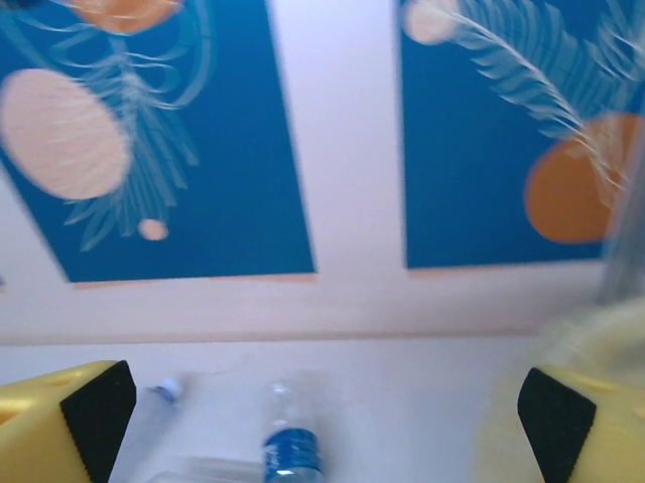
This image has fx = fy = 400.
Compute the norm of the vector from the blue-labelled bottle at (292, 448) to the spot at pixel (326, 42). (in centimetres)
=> Around 43 centimeters, point to point.
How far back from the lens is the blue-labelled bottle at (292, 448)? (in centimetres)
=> It's about 42 centimeters away.
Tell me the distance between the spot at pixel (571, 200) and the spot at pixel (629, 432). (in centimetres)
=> ~49 centimeters
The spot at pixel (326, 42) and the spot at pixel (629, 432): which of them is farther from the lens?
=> My answer is the spot at pixel (326, 42).
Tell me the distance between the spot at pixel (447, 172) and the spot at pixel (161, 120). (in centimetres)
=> I get 35 centimeters.
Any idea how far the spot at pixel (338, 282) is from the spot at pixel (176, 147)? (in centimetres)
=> Around 28 centimeters, point to point.
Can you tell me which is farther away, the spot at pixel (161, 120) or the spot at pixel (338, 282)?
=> Probably the spot at pixel (338, 282).
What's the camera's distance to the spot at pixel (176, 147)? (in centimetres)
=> I'd estimate 49 centimeters.
